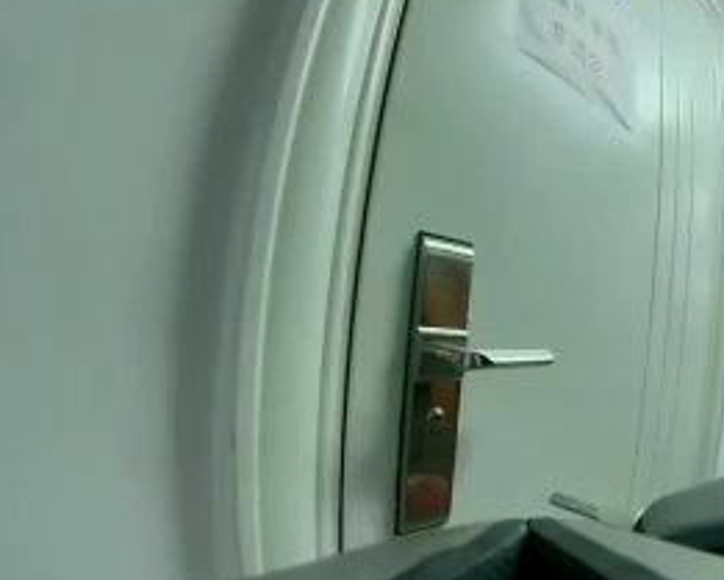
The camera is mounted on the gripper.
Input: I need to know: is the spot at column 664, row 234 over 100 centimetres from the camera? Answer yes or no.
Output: No.
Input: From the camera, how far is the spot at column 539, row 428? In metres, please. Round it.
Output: 0.51 metres.
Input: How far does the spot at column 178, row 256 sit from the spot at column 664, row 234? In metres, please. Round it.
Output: 0.77 metres.
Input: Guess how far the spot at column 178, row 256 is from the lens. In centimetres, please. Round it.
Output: 35 centimetres.
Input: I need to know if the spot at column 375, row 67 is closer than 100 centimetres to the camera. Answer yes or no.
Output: Yes.
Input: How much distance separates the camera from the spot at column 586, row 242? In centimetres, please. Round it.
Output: 55 centimetres.
